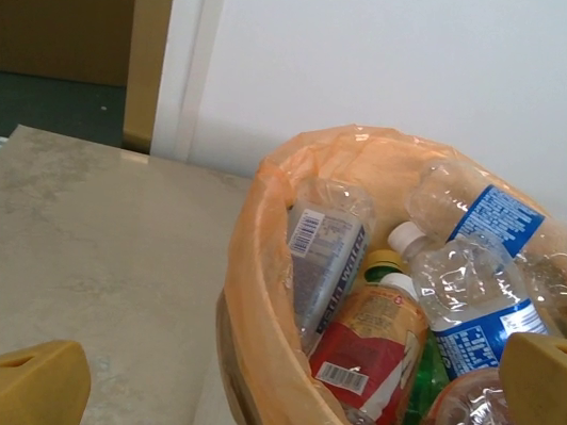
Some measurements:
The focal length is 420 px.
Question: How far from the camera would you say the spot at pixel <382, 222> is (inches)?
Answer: 14.4 inches

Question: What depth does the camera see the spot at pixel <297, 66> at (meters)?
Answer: 0.602 meters

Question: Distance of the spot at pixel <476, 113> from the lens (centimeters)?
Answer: 65.0 centimeters

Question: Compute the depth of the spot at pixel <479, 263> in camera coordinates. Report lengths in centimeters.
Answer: 25.3 centimeters

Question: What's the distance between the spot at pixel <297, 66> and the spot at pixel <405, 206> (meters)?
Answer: 0.334 meters

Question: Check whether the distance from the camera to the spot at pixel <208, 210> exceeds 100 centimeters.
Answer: nope

